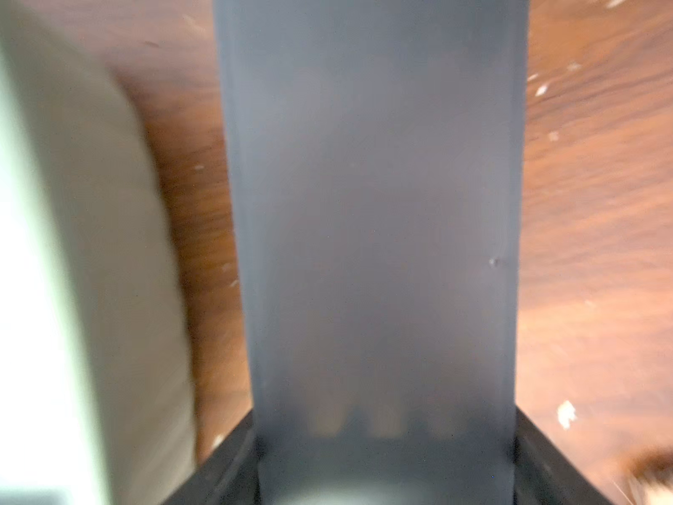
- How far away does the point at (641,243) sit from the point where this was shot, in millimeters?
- 112 millimeters.
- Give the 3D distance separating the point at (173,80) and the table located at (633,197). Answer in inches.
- 8.1 inches.
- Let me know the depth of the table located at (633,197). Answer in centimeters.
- 11.0 centimeters.
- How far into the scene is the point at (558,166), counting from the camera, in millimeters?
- 114 millimeters.
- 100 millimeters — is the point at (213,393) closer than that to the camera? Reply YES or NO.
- NO.
